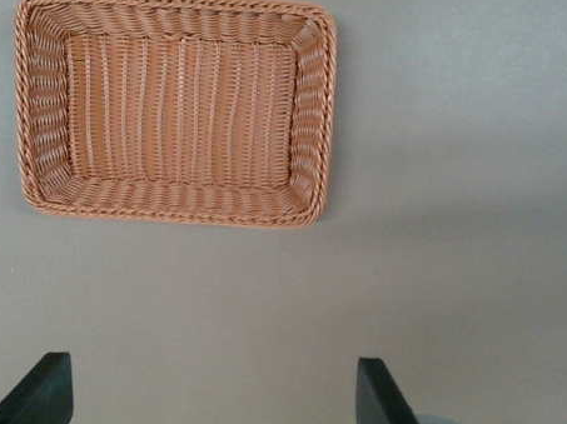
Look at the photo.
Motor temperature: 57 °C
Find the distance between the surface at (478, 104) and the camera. 609 millimetres, roughly.
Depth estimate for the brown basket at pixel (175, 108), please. It's 577 millimetres away.
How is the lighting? The lighting is soft and somewhat dim, with faint shadows.
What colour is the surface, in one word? Grey
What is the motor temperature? 57 °C
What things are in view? An empty woven basket on a plain grey surface, with two dark gripper fingers at the bottom edge.
